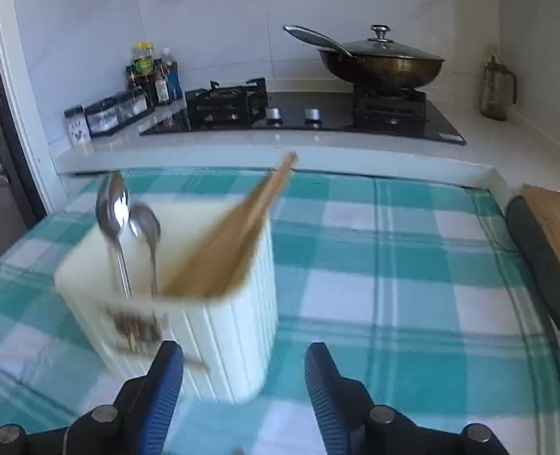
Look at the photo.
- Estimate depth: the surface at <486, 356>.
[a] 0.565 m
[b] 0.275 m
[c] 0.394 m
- b
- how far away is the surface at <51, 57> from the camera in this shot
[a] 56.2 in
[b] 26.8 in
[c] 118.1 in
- b
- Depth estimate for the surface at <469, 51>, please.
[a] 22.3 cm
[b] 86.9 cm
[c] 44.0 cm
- b
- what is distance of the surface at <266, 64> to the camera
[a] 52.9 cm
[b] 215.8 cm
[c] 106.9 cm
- c
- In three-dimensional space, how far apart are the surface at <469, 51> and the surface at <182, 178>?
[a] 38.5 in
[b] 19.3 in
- a
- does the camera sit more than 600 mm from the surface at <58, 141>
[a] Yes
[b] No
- a
